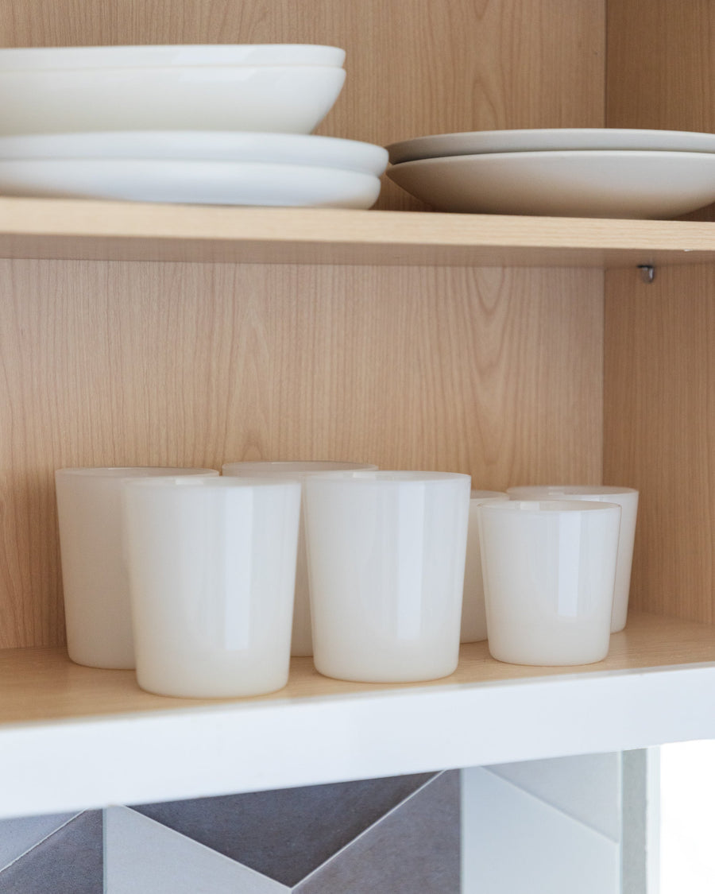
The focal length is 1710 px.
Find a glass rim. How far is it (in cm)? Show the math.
Position in the image: (209, 481)
Edge pixels: (125, 481), (299, 481)
Size in pixels = 299 − 125 = 174 px
Physical size ≈ 8.6 cm
Distance from the camera = focal length × physical size ÷ size in pixels = 1710 × 8.6 ÷ 174 = 84.5 cm
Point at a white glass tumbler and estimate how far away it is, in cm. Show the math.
Position in the image: (212, 584)
Edge pixels: (210, 478), (212, 696)
Size in pixels = √((212 − 210)² + (696 − 478)²) = 218 px
Physical size ≈ 10.4 cm
Distance from the camera = focal length × physical size ÷ size in pixels = 1710 × 10.4 ÷ 218 = 81.6 cm
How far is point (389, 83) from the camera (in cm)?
100.9
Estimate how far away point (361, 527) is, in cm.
83.4
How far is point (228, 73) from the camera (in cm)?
80.6
